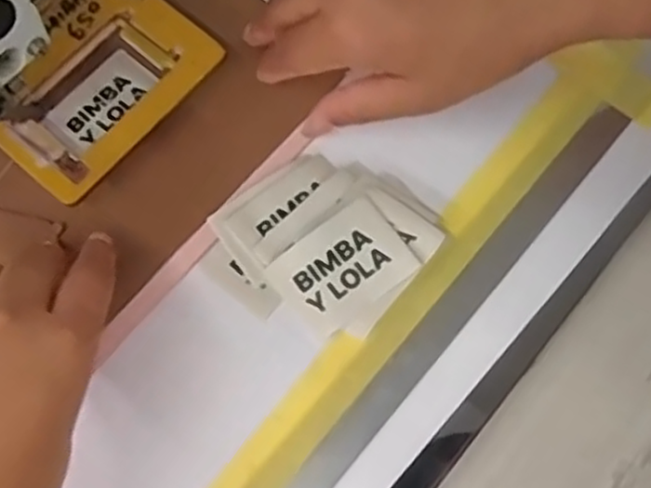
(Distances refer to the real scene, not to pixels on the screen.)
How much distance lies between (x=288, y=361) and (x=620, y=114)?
19.4 centimetres

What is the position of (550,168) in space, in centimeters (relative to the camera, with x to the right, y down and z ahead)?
(10.4, -3.5, 33.7)

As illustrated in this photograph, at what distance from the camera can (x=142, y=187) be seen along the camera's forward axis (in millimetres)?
347

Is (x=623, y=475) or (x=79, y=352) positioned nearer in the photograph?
(x=79, y=352)

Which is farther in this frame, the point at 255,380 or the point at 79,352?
the point at 255,380

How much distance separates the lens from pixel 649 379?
326mm

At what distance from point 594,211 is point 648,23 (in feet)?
0.296

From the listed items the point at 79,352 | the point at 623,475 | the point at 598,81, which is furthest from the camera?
the point at 598,81

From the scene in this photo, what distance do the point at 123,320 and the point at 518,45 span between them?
203 mm

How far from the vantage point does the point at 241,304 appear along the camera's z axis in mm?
324

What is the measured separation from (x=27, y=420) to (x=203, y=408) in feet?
0.319

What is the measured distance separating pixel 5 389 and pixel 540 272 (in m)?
0.224

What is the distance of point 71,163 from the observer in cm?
33.0

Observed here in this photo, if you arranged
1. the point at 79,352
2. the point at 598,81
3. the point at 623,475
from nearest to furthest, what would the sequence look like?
the point at 79,352, the point at 623,475, the point at 598,81

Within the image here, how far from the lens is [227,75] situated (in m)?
0.360

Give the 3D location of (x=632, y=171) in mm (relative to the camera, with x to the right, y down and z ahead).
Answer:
(143, -34, 339)

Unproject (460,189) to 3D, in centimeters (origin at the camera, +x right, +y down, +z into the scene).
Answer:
(6.3, -2.6, 33.9)

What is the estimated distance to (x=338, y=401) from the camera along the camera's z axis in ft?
1.004

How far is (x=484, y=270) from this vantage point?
0.326m

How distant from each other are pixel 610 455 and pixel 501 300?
0.080 m

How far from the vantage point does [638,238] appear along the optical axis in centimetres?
34.6

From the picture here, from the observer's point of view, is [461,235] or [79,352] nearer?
[79,352]

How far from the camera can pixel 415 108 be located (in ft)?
1.007
